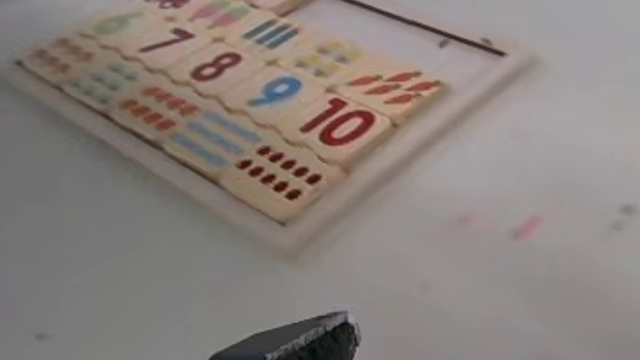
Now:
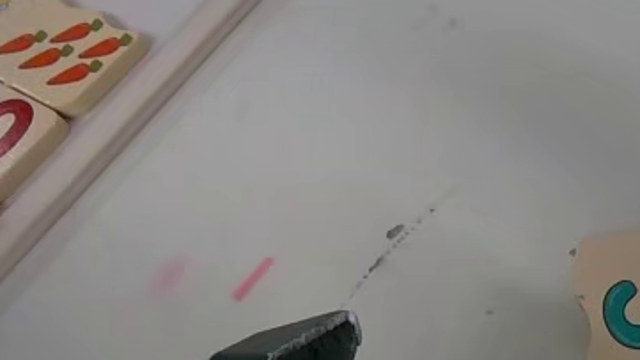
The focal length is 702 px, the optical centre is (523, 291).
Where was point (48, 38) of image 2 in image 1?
[383, 79]
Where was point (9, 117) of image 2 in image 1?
[358, 119]
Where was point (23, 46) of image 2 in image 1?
[366, 82]
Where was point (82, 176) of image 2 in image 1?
[405, 158]
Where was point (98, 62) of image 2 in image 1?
[418, 94]
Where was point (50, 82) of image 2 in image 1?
[386, 102]
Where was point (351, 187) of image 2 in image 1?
[596, 178]
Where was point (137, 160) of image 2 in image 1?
[441, 153]
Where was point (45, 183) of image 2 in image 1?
[381, 159]
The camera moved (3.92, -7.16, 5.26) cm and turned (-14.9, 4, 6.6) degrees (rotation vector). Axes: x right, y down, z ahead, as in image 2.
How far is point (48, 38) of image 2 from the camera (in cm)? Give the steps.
In image 1: (383, 79)
Lens distortion: small
Without the rotation = (383, 79) rotated by (14.9, -4, -6.6) degrees = (272, -125)
Shift in x = 272 - 48 = 224 px
Pixels from centre = 272 - 523 = -251 px
Depth = (focal length * move right - pixels from centre * move ahead) / shift = (702 * 3.92 - (-251) * 5.26) / 224 = (2751.84 - (-1320.26)) / 224 = 4072.1 / 224 = 18.2 cm
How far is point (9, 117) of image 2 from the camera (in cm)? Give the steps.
In image 1: (358, 119)
Lens distortion: too large to triangulate
Estimated depth ~ 16.9 cm
